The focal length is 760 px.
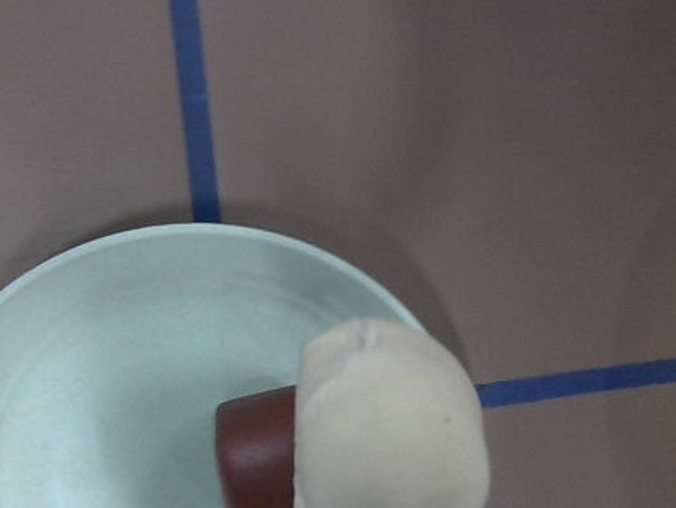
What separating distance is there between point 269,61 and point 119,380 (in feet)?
0.413

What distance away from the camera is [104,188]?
269 mm

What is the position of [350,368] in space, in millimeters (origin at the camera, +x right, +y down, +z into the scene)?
(3, 24, 159)

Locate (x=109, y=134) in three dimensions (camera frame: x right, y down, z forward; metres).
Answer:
(-0.080, -0.042, 0.266)

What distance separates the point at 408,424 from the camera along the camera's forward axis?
15.2cm

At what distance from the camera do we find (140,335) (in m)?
0.273

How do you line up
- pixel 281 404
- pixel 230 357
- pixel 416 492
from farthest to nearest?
pixel 230 357 → pixel 281 404 → pixel 416 492

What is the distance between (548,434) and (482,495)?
0.526 feet

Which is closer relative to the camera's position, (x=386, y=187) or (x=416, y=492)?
(x=416, y=492)

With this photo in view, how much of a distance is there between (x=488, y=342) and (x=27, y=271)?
0.172m

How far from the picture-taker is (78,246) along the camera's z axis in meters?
0.245

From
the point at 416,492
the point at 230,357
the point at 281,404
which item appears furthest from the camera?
the point at 230,357

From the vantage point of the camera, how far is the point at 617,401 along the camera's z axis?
30.5 cm

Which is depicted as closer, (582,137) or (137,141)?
(137,141)

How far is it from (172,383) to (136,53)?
0.117m

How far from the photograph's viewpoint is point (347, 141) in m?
0.278

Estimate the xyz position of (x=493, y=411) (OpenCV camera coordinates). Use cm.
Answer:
(6.1, 6.2, 29.8)

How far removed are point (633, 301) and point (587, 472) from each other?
0.072 meters

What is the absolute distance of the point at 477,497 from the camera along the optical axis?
0.153m

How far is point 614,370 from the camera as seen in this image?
0.303m

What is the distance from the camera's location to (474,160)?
0.936ft
